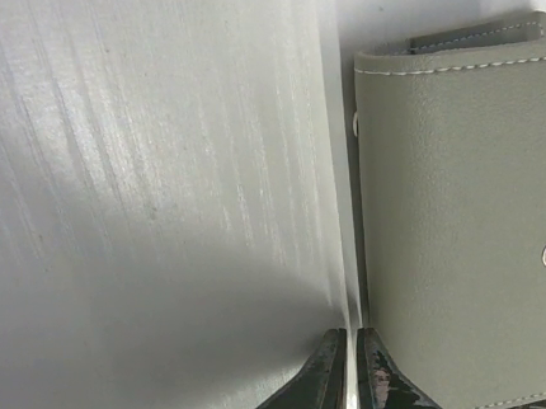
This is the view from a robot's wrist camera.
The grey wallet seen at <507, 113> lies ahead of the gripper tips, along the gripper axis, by 0.023m.
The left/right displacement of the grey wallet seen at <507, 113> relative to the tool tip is 0.036m right.
